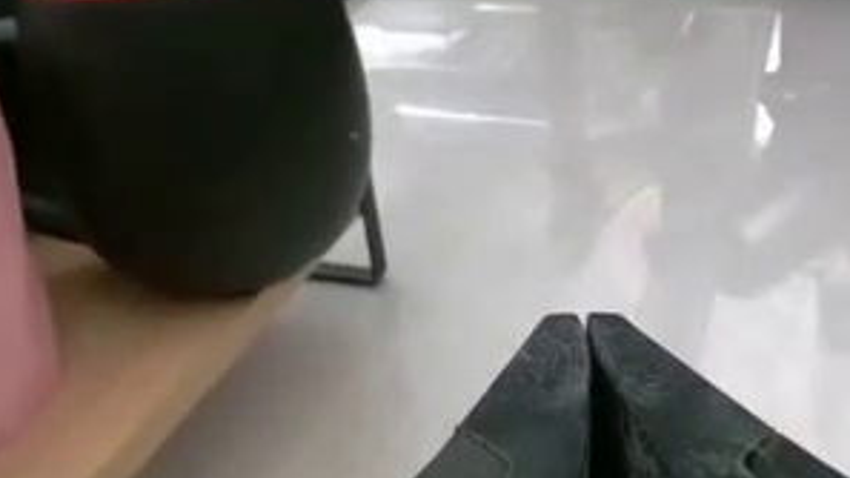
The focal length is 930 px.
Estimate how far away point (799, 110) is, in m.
0.492
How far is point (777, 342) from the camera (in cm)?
32.5
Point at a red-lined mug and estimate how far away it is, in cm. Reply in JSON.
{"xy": [187, 98], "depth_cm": 25.2}
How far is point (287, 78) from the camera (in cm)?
26.4
